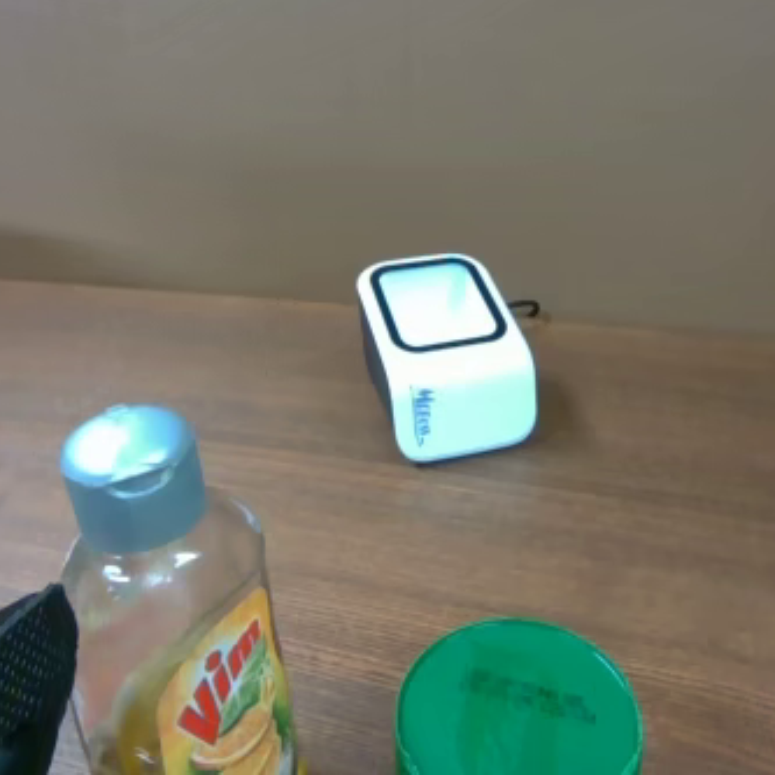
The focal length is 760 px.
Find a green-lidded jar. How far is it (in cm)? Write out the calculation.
Location: (517, 706)
Edge pixels: (401, 697), (634, 697)
Apparent size = 634 − 401 = 233 px
True size ≈ 6.3 cm
Depth = focal length × true size ÷ apparent size = 760 × 6.3 ÷ 233 = 20.5 cm
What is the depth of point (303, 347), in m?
0.604
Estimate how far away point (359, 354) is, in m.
0.588
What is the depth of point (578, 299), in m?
0.628
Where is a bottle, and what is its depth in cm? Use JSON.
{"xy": [180, 706], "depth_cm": 19.2}
